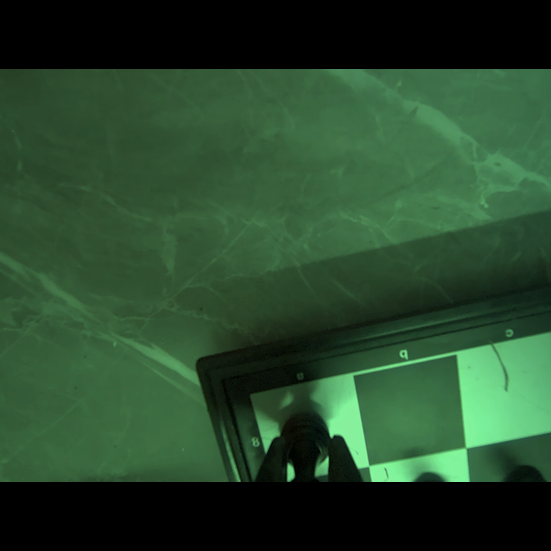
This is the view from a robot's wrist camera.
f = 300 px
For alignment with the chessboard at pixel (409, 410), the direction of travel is right.
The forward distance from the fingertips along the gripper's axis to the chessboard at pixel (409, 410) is 1.4 cm.
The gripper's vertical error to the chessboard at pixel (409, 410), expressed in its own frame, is 0.3 cm up.
